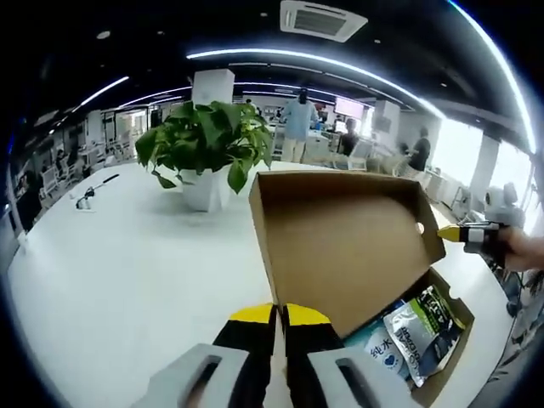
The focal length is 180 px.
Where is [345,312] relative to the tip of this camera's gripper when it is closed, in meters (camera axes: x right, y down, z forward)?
(0.065, 0.037, 0.022)

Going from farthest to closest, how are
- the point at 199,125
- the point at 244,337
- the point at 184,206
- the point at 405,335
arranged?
the point at 184,206 → the point at 199,125 → the point at 405,335 → the point at 244,337

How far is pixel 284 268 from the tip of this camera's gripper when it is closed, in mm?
27

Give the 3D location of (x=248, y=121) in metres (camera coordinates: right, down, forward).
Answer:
(-0.077, -0.246, 0.396)

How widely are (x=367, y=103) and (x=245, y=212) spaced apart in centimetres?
586.5

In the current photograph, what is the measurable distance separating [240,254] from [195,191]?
0.21 metres

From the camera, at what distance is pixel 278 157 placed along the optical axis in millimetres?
2756

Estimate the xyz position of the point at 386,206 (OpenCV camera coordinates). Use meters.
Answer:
(0.155, -0.019, 0.226)

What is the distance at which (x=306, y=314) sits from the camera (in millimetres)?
90

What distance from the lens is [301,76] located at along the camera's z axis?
12.650ft

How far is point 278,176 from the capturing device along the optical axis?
0.469 ft

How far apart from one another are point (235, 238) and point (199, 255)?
9.0cm

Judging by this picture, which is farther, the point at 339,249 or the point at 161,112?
the point at 161,112

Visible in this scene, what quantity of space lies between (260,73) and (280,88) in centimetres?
99.5

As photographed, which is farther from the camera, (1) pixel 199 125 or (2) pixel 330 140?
(2) pixel 330 140

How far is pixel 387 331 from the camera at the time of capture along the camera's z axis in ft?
0.56

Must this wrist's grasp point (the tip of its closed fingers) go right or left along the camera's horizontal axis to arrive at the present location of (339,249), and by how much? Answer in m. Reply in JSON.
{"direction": "right", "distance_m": 0.063}

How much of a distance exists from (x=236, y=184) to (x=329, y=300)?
28.4 centimetres

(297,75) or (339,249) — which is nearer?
(339,249)

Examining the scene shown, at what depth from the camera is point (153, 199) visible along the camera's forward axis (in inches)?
19.01

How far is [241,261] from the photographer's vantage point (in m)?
0.33

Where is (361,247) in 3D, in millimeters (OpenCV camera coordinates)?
(91, 30, 182)

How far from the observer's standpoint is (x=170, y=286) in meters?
0.25

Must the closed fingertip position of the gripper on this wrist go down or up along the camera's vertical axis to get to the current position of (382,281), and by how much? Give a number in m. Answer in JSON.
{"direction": "down", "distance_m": 0.020}

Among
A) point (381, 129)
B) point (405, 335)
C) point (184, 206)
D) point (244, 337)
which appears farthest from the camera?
point (381, 129)

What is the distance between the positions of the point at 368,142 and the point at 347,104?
935mm

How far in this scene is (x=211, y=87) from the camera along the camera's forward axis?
350.3 centimetres
